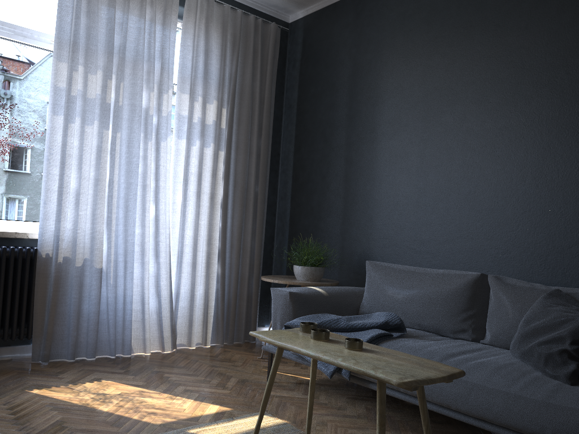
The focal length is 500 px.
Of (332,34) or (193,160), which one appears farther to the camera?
(332,34)

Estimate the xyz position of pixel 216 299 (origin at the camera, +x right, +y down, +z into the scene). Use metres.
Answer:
(-0.60, 0.61, 4.11)

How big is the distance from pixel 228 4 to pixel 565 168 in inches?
112

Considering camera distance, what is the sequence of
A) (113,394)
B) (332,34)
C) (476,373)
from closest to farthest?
(476,373) → (113,394) → (332,34)

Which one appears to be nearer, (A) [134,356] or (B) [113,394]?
(B) [113,394]

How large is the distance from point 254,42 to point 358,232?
6.13ft

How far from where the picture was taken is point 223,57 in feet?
13.3

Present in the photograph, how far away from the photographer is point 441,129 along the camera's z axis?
133 inches

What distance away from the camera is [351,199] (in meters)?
3.98

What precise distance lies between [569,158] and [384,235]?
1.35 meters

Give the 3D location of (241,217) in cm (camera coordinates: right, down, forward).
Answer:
(-40, -6, 419)

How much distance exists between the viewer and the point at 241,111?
421cm

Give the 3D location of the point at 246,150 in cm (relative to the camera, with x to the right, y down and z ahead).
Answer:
(-36, -62, 420)

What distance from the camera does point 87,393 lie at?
2.72 metres

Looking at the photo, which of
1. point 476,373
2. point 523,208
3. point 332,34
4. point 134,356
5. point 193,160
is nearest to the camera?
point 476,373

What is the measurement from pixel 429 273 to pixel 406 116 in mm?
1227

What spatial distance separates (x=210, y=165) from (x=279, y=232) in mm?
988

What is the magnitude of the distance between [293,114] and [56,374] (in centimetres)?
288

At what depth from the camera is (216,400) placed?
2752 millimetres

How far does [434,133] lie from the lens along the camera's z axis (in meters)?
3.42

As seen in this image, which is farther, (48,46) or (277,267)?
(277,267)

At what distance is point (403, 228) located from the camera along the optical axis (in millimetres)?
3562

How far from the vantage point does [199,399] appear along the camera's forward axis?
9.03 feet
